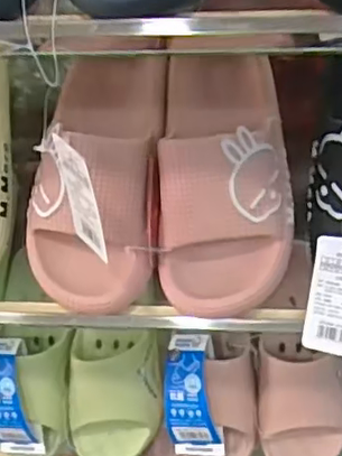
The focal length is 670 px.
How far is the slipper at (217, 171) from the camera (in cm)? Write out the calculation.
Edges: (225, 55), (225, 316)
Physical size parallel to the image plane ≈ 21.2 cm
Size in pixels = 316 − 55 = 261 px
Distance = focal length × physical size / size in pixels = 670 × 21.2 / 261 = 54.4 cm
